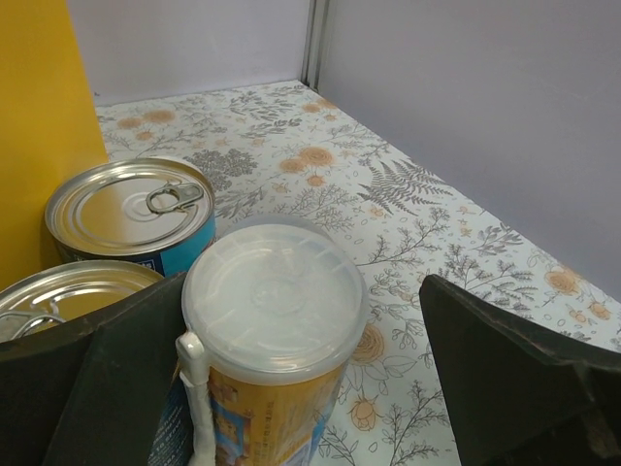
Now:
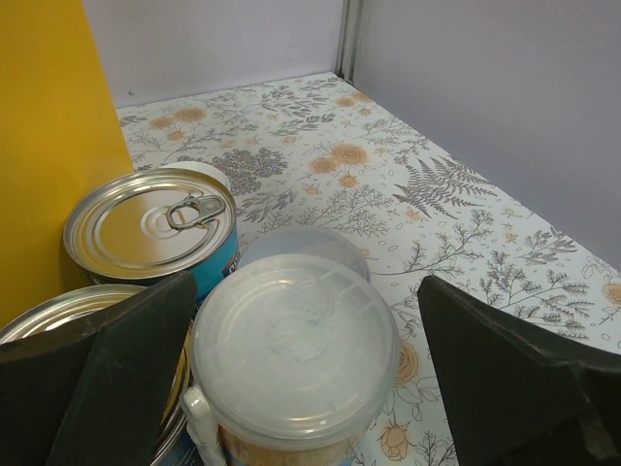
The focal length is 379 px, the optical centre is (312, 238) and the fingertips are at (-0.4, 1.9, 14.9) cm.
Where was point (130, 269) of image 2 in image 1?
[111, 247]
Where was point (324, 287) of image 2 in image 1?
[300, 254]
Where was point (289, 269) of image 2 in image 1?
[269, 240]
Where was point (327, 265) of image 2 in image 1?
[302, 234]
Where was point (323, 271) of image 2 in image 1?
[299, 239]
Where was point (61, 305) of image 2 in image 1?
[46, 280]
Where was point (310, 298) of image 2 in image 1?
[288, 264]
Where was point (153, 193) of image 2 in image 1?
[134, 181]
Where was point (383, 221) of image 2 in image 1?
[349, 217]
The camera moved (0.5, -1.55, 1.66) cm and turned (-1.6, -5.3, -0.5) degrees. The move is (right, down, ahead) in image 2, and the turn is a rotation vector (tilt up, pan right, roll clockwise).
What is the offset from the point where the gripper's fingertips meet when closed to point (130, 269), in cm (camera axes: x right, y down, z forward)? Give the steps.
In image 1: (111, 247)
Lens distortion: small
Corrected for the turn = (111, 247) rotated by (1.6, 5.3, 0.5) degrees = (154, 235)
Disparity in y = 235 - 269 = -34 px
Pixels from centre = 235 - 238 = -3 px
Depth = (focal length * move down - pixels from centre * move ahead) / disparity = (379 * (-1.55) - (-3) * 1.66) / (-34) = (-587.45 - (-4.98)) / (-34) = -582.47 / (-34) = 17.1 cm
Right of the camera = (x - centre x) * depth / focal length = (130 - 312) * 17.1 / 379 = -8.2 cm
Down from the camera = (y - centre y) * depth / focal length = (269 - 238) * 17.1 / 379 = 1.4 cm
Offset = (right, down, depth) - fingertips = (-8.2, 1.4, 17.1) - (-0.4, 1.9, 14.9) = (-7.8, -0.5, 2.2) cm
Between the fingers? no
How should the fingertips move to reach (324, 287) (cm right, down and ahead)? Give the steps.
In image 1: (300, 254)
Lens distortion: small
Corrected for the turn = (300, 254) rotated by (1.6, 5.3, 0.5) degrees = (335, 243)
Disparity in y = 243 - 287 = -44 px
Pixels from centre = 243 - 238 = 5 px
Depth = (focal length * move down - pixels from centre * move ahead) / disparity = (379 * (-1.55) - 5 * 1.66) / (-44) = (-587.45 - 8.3) / (-44) = -595.75 / (-44) = 13.5 cm
Right of the camera = (x - centre x) * depth / focal length = (324 - 312) * 13.5 / 379 = 0.4 cm
Down from the camera = (y - centre y) * depth / focal length = (287 - 238) * 13.5 / 379 = 1.7 cm
Offset = (right, down, depth) - fingertips = (0.4, 1.7, 13.5) - (-0.4, 1.9, 14.9) = (0.8, -0.2, -1.4) cm
Between the fingers? maybe
